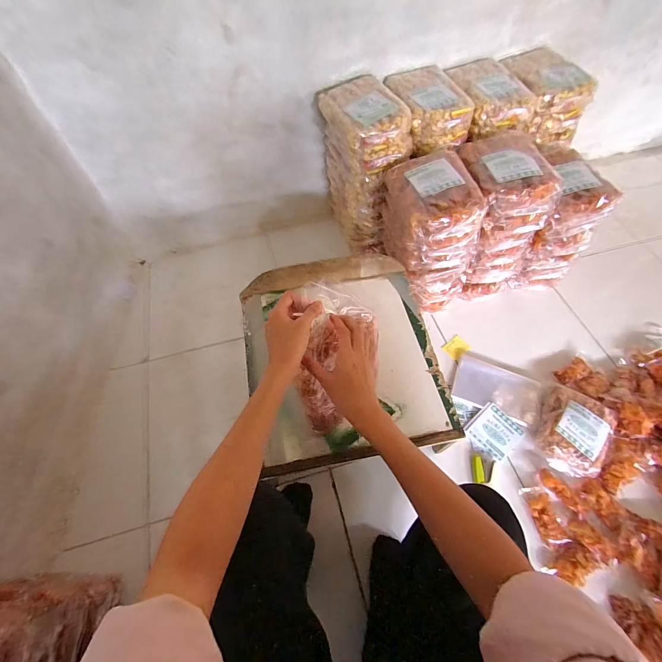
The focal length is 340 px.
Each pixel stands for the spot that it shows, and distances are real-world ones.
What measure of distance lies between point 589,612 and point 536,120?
3.331 feet

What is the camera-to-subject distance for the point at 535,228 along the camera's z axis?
76.8 cm

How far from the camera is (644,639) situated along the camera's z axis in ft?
1.931

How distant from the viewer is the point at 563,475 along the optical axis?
0.729 metres

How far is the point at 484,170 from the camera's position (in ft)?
2.432

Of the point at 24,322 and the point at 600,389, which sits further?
the point at 600,389

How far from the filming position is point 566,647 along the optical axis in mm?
230

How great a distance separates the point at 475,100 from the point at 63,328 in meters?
1.086

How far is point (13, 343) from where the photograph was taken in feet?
2.053

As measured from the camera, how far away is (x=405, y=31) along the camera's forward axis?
0.841m

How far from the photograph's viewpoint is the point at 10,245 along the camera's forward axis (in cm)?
63.8

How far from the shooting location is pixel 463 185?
67.9cm

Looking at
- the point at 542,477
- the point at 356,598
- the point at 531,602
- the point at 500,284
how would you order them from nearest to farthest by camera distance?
the point at 531,602
the point at 356,598
the point at 542,477
the point at 500,284

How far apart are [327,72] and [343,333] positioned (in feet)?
2.485

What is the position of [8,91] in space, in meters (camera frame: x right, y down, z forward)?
(-0.631, -0.468, 0.659)

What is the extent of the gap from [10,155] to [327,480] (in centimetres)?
90.8

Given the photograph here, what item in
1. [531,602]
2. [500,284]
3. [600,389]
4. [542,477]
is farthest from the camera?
[500,284]

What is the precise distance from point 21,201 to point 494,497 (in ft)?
3.212

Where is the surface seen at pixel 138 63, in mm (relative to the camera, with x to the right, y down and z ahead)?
(-426, -591, 746)

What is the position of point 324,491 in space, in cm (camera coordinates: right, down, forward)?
(-1.5, 34.9, 73.3)

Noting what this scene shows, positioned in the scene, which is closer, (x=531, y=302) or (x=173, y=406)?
(x=173, y=406)

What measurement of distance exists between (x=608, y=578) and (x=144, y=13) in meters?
1.445

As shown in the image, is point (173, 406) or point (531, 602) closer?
point (531, 602)
